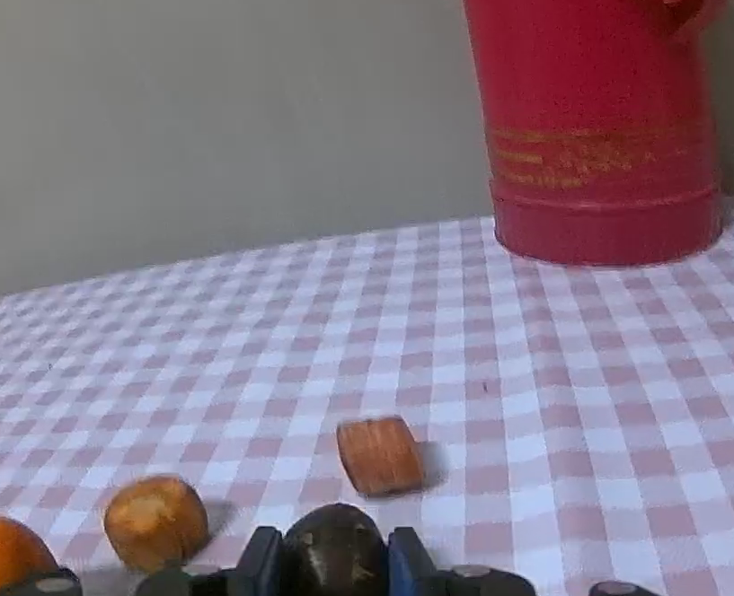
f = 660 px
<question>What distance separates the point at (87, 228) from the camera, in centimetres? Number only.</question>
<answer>54.9</answer>
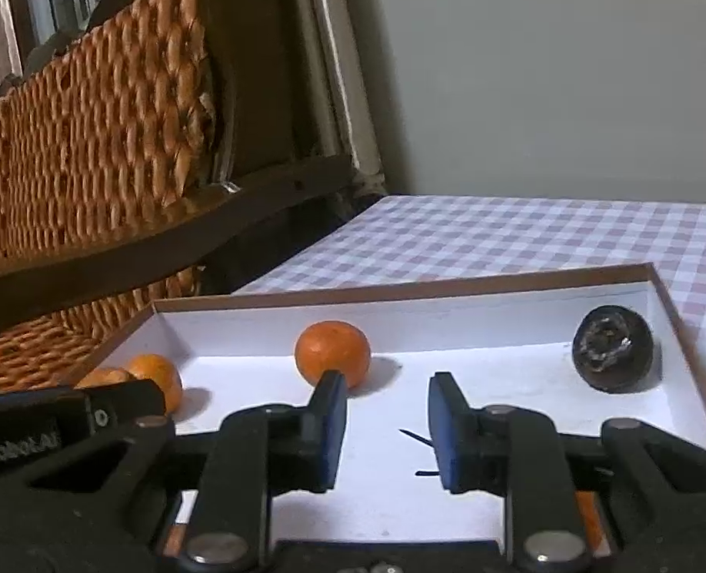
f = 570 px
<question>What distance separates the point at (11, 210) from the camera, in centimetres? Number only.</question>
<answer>120.6</answer>
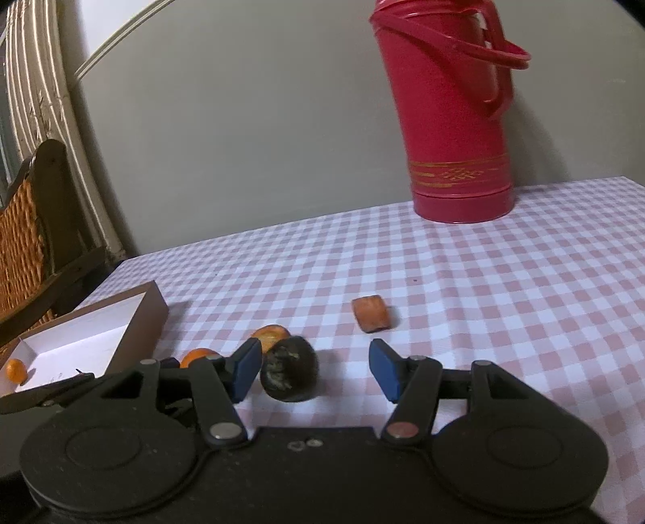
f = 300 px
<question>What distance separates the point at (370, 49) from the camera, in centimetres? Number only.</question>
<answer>36.3</answer>
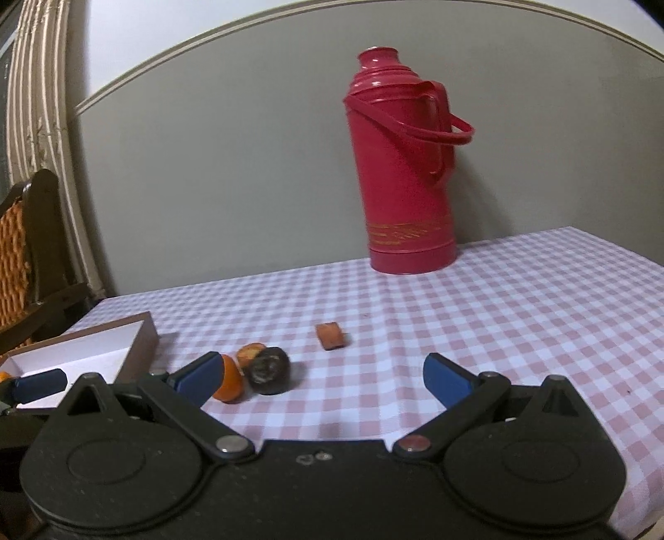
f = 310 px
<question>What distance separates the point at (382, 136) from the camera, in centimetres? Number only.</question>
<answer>38.8</answer>
